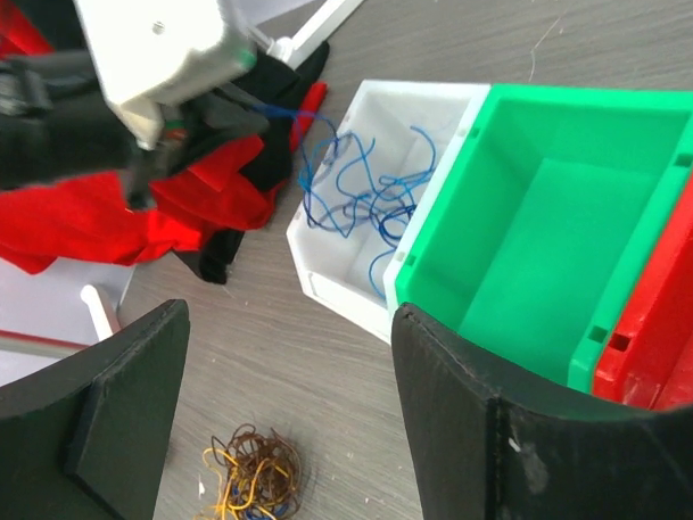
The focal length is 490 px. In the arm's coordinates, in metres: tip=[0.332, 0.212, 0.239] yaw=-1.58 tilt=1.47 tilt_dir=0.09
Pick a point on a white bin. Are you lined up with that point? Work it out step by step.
White bin: pixel (394, 105)
Where the gripper would land if lowered vertically: (546, 429)
Error right in the image ≈ -0.030 m
Error up in the image ≈ 0.242 m
Image right, in the arm's axes = (cos(yaw), sin(yaw)) = (cos(-1.58), sin(-1.58)) = (-0.009, -1.000)
Image up, in the arm's axes = (-sin(yaw), cos(yaw)) = (1.000, -0.009)
Move = error right · image right + error up · image up = -0.030 · (-0.009, -1.000) + 0.242 · (1.000, -0.009) = (0.242, 0.028) m
Goal = tip + move = (0.332, 0.212) + (0.242, 0.028) = (0.574, 0.240) m
Length of the move = √(0.242² + 0.028²) = 0.244 m
Lined up (within 0.02 m)? 0.244 ≥ 0.02, so no
